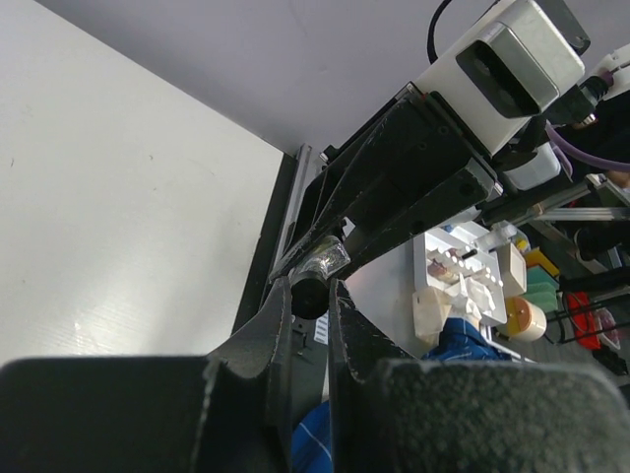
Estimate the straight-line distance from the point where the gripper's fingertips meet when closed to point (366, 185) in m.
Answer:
0.086

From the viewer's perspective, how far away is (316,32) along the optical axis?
64.2 centimetres

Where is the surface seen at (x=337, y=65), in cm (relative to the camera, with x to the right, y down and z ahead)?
(3.5, -31.5, 68.5)

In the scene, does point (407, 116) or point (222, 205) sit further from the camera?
point (222, 205)

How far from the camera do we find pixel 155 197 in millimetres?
584

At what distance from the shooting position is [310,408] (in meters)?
0.575

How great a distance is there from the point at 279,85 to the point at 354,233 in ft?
1.919

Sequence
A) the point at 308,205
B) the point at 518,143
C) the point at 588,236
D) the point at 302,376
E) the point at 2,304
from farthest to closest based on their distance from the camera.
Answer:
the point at 588,236, the point at 302,376, the point at 2,304, the point at 518,143, the point at 308,205

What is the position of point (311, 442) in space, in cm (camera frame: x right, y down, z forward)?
(-0.7, 25.9, 49.8)

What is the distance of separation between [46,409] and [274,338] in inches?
2.34

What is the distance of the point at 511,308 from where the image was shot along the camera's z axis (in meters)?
2.320

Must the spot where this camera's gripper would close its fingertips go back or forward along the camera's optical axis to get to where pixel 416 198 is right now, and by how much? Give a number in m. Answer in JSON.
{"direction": "forward", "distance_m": 0.077}

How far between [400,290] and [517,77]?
676 millimetres

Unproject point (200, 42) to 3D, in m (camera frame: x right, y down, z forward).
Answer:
(-0.210, -0.358, 0.687)

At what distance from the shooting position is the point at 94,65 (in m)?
0.624

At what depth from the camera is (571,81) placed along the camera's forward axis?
155 millimetres

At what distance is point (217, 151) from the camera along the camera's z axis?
692 millimetres

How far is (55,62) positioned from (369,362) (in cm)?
72.2

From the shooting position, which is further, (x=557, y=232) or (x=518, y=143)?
(x=557, y=232)

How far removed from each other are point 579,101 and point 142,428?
19.9 cm

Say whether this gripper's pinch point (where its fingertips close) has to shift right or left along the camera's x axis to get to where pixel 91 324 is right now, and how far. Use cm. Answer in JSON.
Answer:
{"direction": "left", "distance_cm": 27.2}

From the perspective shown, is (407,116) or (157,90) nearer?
(407,116)

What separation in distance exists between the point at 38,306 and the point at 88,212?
0.139 metres

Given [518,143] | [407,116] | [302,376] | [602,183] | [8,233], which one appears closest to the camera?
[407,116]

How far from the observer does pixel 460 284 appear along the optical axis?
828mm

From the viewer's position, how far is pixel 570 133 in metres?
1.614

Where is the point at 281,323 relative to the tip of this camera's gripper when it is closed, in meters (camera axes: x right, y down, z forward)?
(-0.008, 0.004, -0.050)
